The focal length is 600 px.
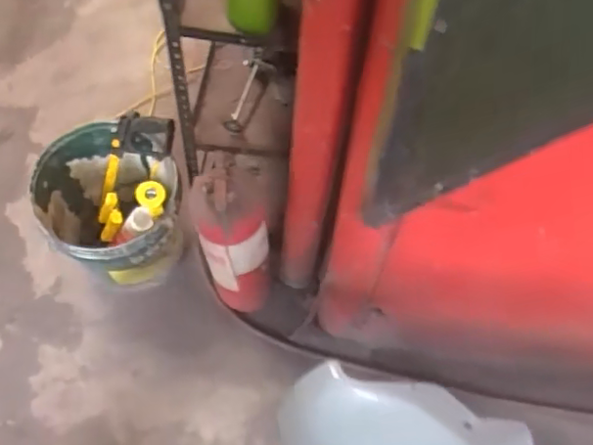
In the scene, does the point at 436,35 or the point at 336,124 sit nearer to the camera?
the point at 436,35

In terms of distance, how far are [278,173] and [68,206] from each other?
474 millimetres

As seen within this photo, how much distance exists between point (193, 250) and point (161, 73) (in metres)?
0.619

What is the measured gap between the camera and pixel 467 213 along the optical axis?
89.4 cm

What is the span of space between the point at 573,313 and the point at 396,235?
380mm

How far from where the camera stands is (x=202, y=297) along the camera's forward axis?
4.529ft

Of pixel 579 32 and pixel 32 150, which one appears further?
pixel 32 150

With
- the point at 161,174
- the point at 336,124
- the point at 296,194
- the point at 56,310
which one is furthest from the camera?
the point at 56,310

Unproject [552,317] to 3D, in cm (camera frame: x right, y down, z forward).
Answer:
(45.3, 17.2, 112.3)

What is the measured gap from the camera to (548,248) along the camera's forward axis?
94.9 centimetres

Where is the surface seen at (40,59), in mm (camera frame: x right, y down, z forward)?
(-736, -469, 1658)

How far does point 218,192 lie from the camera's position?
0.998 m

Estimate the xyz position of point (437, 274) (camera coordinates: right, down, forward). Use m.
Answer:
(0.236, 0.090, 1.046)

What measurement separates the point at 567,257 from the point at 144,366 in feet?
2.852

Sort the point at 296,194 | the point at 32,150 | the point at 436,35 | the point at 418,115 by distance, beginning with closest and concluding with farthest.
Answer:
the point at 436,35
the point at 418,115
the point at 296,194
the point at 32,150

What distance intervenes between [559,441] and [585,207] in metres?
0.614

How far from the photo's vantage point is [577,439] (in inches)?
48.85

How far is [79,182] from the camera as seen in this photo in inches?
51.39

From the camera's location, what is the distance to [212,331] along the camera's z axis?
1348 mm

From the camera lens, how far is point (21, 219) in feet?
4.761

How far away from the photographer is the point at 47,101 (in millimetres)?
1665

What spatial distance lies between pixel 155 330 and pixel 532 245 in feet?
2.683

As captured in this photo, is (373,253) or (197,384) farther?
(197,384)
